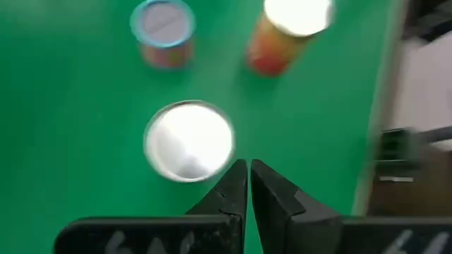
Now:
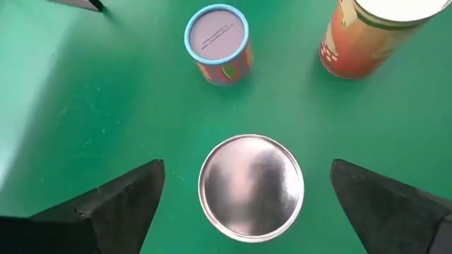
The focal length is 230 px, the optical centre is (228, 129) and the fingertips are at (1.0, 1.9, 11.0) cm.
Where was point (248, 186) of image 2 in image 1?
[189, 138]
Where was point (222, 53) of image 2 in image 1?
[169, 40]
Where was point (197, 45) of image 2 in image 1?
[146, 28]
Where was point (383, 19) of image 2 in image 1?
[286, 30]
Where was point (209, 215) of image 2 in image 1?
[157, 161]
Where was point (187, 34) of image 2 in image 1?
[137, 17]
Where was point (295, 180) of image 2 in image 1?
[225, 133]
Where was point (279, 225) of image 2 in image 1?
[212, 168]
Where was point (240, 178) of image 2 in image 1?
[184, 133]
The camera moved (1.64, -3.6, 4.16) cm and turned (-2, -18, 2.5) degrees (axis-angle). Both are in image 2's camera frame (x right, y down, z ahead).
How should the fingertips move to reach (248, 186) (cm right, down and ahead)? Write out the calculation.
Match in image 1: (189, 138)
Lens distortion: small
Corrected for the turn = (189, 138) rotated by (2, 18, -2.5) degrees = (262, 130)
Parallax in y = 130 − 186 = -56 px
Pixels from centre = 130 − 129 = 1 px
Depth = (focal length × move down − pixels from centre × move ahead) ÷ parallax = (230 × (-3.6) − 1 × 4.16) ÷ (-56) = (-828 − 4.16) ÷ (-56) = -832.16 ÷ (-56) = 14.9 cm
Right of the camera = (x − centre x) × depth ÷ focal length = (248 − 228) × 14.9 ÷ 230 = 1.3 cm
Down from the camera = (y − centre y) × depth ÷ focal length = (186 − 129) × 14.9 ÷ 230 = 3.7 cm
Offset = (right, down, depth) − fingertips = (1.3, 3.7, 14.9) − (1.0, 1.9, 11.0) = (0.3, 1.8, 3.9) cm
Is that point where the fingertips would close? no
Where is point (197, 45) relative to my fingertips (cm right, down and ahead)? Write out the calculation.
Match in image 1: (146, 28)
Lens distortion: small
Corrected for the turn = (146, 28) rotated by (2, 18, -2.5) degrees = (217, 27)
Parallax in x = 217 − 197 = 20 px
Pixels from centre = 217 − 228 = -11 px
Depth = (focal length × move right − pixels from centre × move ahead) ÷ parallax = (230 × 1.64 − (-11) × 4.16) ÷ 20 = (377.2 − (-45.76)) ÷ 20 = 422.96 ÷ 20 = 21.1 cm
Right of the camera = (x − centre x) × depth ÷ focal length = (197 − 228) × 21.1 ÷ 230 = -2.8 cm
Down from the camera = (y − centre y) × depth ÷ focal length = (45 − 129) × 21.1 ÷ 230 = -7.7 cm
Offset = (right, down, depth) − fingertips = (-2.8, -7.7, 21.1) − (1.0, 1.9, 11.0) = (-3.8, -9.6, 10.1) cm
Is that point where the fingertips would close? no
